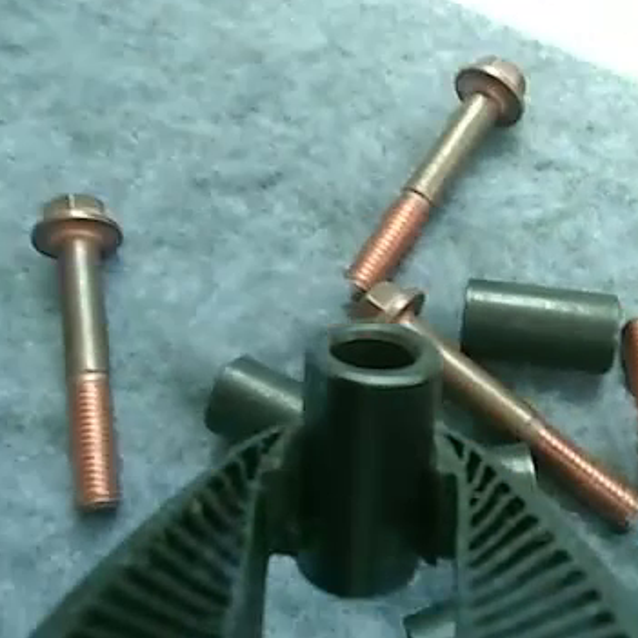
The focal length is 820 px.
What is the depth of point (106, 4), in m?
0.25
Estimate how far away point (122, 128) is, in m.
0.23
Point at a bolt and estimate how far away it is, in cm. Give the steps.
Location: (77, 231)
Endpoints: (76, 195), (76, 502)
Size in pixels = 502 - 195 = 307 px
True size ≈ 7.3 cm
Depth = focal length * true size / size in pixels = 820 * 7.3 / 307 = 19.5 cm
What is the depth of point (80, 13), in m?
0.25
